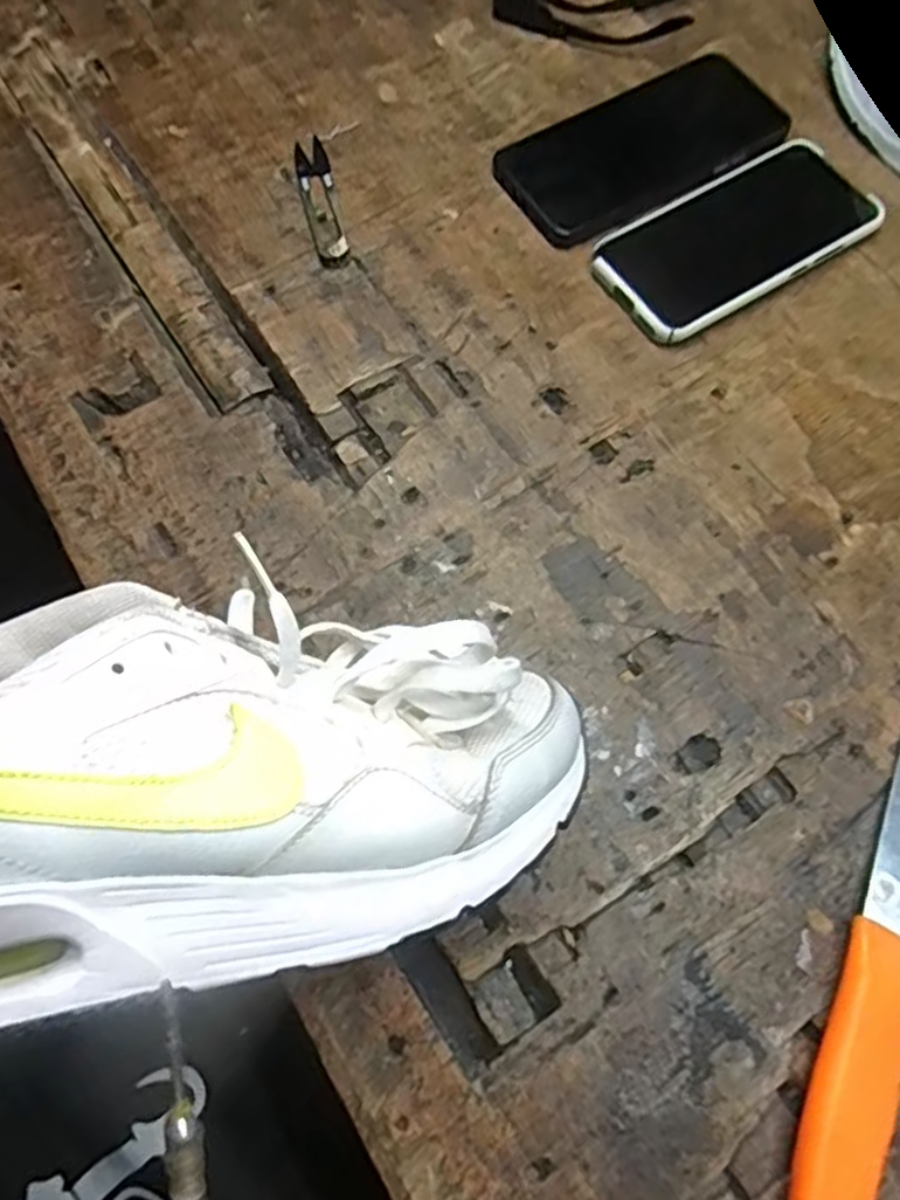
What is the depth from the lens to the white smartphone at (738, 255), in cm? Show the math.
Edges: (619, 303), (846, 178)
Real size across the view: about 14.8 cm
Size in the image = sqrt((846 - 619)^2 + (303 - 178)^2) = 259 px
Focal length: about 780 px
Depth = focal length * real size / size in the image = 780 * 14.8 / 259 = 44.6 cm
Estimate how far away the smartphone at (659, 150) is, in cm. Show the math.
Edges: (518, 209), (765, 92)
Real size across the view: about 16.3 cm
Size in the image = sqrt((765 - 518)^2 + (209 - 92)^2) = 273 px
Depth = focal length * real size / size in the image = 780 * 16.3 / 273 = 46.6 cm
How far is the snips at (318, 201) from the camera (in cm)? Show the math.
Edges: (312, 137), (341, 265)
Real size across the view: about 7.8 cm
Size in the image = sqrt((341 - 312)^2 + (265 - 137)^2) = 131 px
Depth = focal length * real size / size in the image = 780 * 7.8 / 131 = 46.4 cm
